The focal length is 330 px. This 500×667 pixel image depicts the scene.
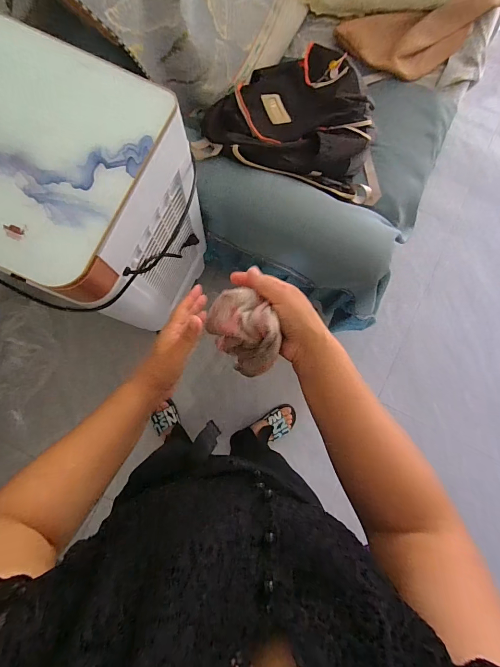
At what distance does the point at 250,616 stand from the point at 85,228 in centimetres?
44.7

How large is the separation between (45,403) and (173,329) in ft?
3.926

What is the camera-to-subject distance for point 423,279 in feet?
4.822

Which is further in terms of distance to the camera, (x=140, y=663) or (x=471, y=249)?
(x=471, y=249)

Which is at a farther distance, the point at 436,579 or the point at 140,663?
the point at 436,579

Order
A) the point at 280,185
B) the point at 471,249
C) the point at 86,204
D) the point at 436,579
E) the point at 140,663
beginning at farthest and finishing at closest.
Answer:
the point at 471,249 → the point at 280,185 → the point at 86,204 → the point at 436,579 → the point at 140,663

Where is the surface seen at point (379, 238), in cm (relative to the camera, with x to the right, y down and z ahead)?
(30.4, -22.9, 81.0)

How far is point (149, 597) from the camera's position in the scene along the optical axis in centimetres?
18.2

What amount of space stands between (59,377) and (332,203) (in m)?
1.208

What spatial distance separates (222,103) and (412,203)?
60.0cm

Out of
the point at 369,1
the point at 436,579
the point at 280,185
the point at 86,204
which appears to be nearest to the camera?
the point at 436,579

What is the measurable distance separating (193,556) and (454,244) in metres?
1.623

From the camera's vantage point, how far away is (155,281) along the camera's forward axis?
0.793 m

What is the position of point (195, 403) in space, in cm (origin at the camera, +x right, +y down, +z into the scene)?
(-22.8, 27.6, 134.0)

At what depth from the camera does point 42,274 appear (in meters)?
0.435

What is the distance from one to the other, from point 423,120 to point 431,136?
5.5 centimetres

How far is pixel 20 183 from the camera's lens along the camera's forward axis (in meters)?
0.426

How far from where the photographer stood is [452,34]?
0.991 metres

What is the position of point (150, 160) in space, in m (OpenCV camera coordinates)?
(-0.144, -0.247, 0.453)

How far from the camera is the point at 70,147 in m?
0.436

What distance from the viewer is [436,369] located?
4.749 ft

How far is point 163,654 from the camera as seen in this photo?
16.1cm

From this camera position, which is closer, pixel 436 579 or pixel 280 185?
pixel 436 579
